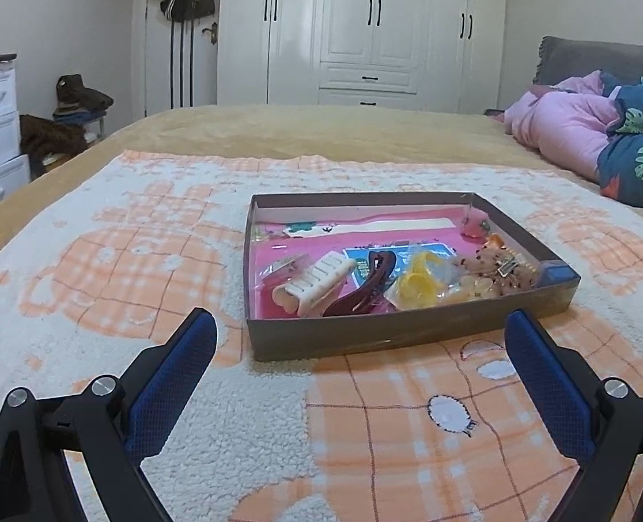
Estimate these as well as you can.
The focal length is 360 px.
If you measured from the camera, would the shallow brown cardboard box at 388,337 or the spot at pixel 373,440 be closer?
spot at pixel 373,440
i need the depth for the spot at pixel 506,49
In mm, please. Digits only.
2317
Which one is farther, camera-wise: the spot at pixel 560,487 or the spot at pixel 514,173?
spot at pixel 514,173
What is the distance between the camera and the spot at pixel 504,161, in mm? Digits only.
820
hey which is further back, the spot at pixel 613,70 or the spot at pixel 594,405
spot at pixel 613,70
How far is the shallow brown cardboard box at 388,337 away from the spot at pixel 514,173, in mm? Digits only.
642
